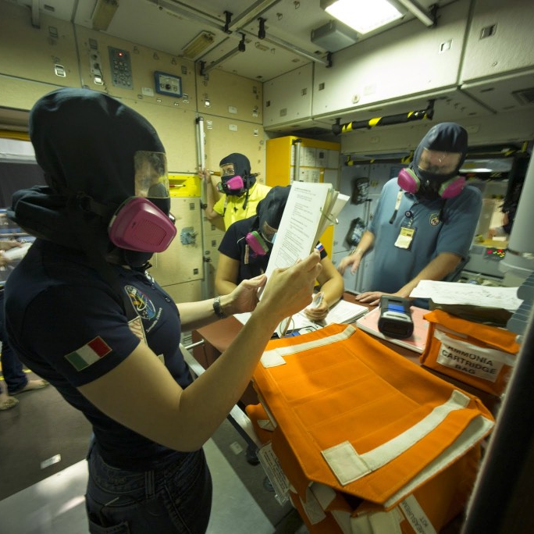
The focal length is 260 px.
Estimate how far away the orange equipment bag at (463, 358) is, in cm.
86.2
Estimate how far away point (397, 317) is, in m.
1.200
